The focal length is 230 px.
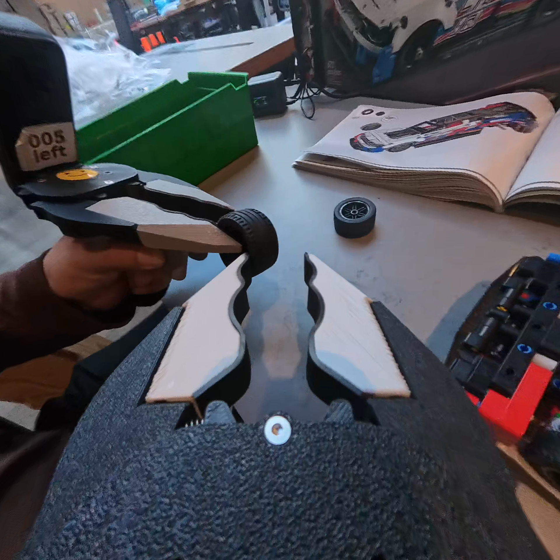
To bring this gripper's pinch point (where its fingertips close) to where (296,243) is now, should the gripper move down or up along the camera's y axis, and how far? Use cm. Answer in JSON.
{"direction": "up", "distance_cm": 2.9}

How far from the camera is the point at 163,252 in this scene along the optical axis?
175mm

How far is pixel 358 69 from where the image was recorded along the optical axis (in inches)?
16.86

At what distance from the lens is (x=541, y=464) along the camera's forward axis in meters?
0.105

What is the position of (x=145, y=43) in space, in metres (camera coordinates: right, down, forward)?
(-1.759, -3.107, 3.084)

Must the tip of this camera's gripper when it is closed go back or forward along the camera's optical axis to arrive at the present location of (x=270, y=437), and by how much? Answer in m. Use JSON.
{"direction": "back", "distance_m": 0.101}

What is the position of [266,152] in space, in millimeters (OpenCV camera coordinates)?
(-24, -228, 420)

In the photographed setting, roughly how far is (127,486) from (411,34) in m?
0.544

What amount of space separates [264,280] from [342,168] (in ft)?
0.611

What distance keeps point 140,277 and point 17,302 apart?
0.392 feet

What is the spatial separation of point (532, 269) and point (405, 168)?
0.164m

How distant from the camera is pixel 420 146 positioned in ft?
0.934

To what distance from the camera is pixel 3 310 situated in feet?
0.710

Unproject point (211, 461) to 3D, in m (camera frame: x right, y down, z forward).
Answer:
(-0.014, 0.036, 0.047)

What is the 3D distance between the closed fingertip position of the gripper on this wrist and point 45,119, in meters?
0.183

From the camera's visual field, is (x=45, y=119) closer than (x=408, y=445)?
No

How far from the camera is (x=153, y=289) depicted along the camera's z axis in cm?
22.0

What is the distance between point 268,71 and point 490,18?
46.2 centimetres

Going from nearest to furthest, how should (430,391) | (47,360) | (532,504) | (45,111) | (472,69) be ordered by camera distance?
(430,391), (532,504), (45,111), (472,69), (47,360)

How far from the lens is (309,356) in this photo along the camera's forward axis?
7.5 cm

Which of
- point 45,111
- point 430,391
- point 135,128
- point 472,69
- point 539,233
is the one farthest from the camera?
point 135,128

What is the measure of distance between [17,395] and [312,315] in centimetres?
93.5

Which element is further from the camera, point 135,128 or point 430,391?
point 135,128

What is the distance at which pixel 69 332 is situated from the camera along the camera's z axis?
0.245 metres

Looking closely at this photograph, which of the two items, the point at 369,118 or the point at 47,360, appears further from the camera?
the point at 47,360

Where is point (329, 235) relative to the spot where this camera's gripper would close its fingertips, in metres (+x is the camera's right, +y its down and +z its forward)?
(0.057, -0.037, 0.116)

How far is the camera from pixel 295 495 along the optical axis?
43 millimetres
